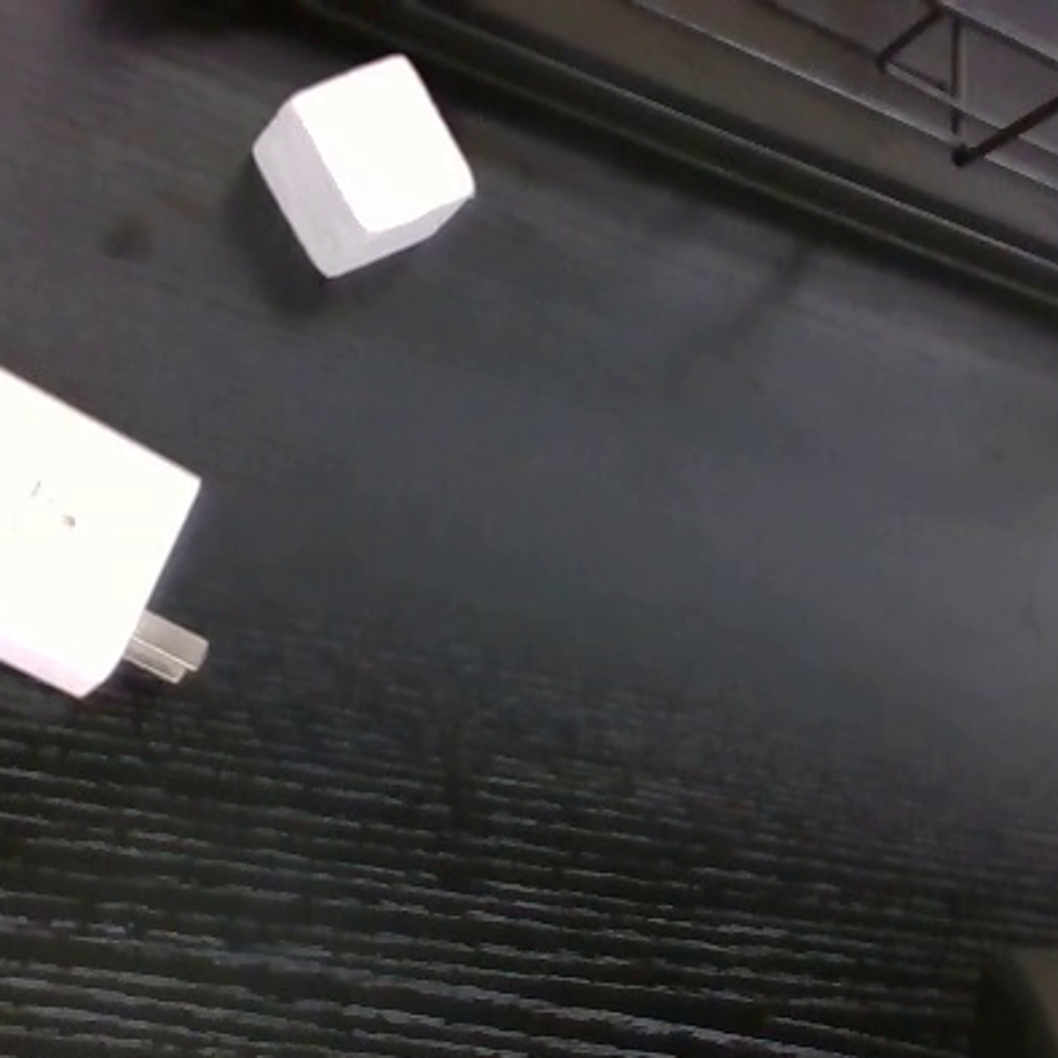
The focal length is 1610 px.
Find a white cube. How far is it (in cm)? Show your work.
Location: (360, 164)
Opposite edges: (278, 212), (443, 121)
Apparent span = √((443 − 278)² + (212 − 121)²) = 188 px
True span ≈ 4.5 cm
Distance from the camera = focal length × true span / apparent span = 1610 × 4.5 / 188 = 38.5 cm
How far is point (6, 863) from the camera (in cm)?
32.5
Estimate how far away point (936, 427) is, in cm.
48.3
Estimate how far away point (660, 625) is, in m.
0.42
